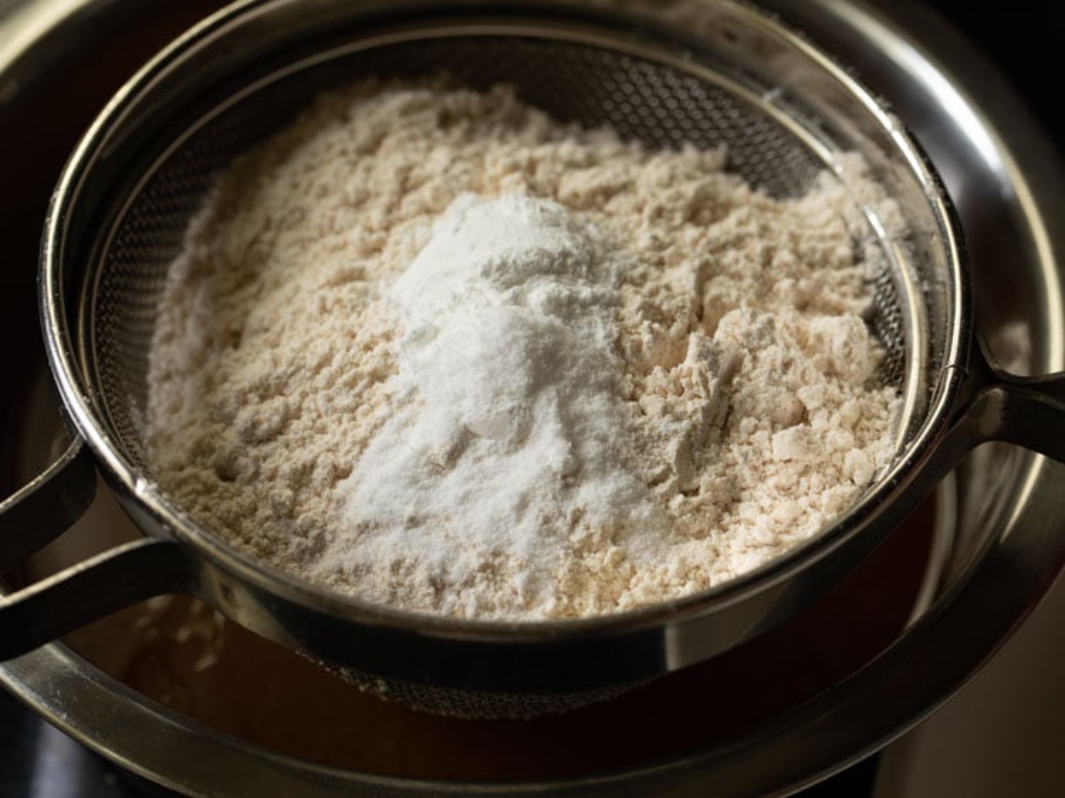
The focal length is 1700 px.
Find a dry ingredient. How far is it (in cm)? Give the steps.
Location: (510, 359)
Edge pixels: (158, 337), (891, 388)
Size in pixels = √((891 - 158)² + (388 - 337)²) = 735 px
Real size ≈ 15.0 cm
Depth = focal length · real size / size in pixels = 1700 · 15.0 / 735 = 34.7 cm
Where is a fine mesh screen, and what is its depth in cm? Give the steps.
Location: (470, 64)
Edge pixels: (90, 297), (783, 121)
Size in pixels = √((783 - 90)² + (297 - 121)²) = 715 px
Real size ≈ 16.9 cm
Depth = focal length · real size / size in pixels = 1700 · 16.9 / 715 = 40.2 cm
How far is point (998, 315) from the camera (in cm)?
38.6
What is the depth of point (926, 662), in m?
0.324
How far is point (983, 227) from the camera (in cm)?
39.2
